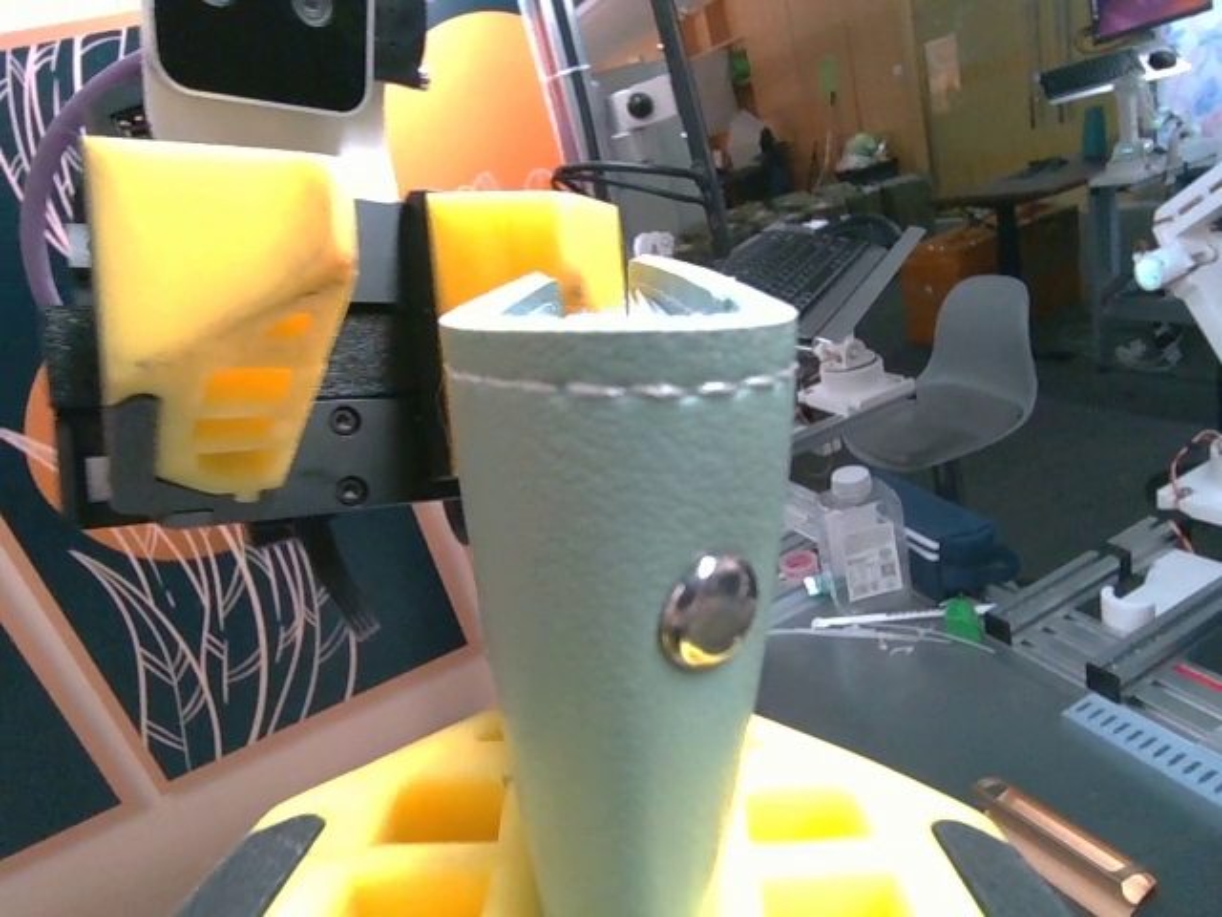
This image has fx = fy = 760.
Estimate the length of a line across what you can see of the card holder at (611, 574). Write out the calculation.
Physical span: about 1.9 cm
Opposite edges: (478, 587), (772, 587)
Apparent span = 772 - 478 = 294 px
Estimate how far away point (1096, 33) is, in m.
2.944
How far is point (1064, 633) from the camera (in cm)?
74.0
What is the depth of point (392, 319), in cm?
17.2
